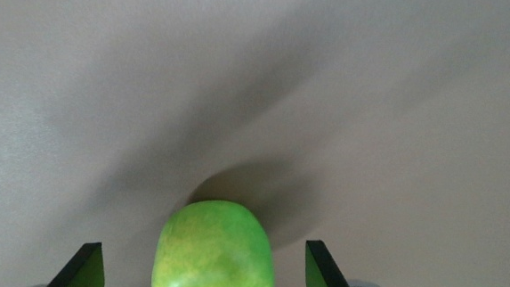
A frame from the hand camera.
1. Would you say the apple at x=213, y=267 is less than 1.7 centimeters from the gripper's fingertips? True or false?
false
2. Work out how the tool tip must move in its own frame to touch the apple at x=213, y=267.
right by 0.3 centimeters, down by 2.7 centimeters, forward by 3.0 centimeters
